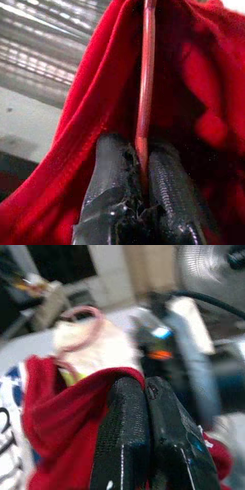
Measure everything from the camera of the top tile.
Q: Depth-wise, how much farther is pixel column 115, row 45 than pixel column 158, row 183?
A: ~27 mm
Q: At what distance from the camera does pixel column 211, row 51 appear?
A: ~95 mm
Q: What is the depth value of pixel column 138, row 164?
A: ~70 mm
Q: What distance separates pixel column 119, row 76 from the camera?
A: ~95 mm
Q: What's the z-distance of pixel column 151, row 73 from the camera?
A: ~82 mm
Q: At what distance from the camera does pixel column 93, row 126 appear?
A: ~95 mm
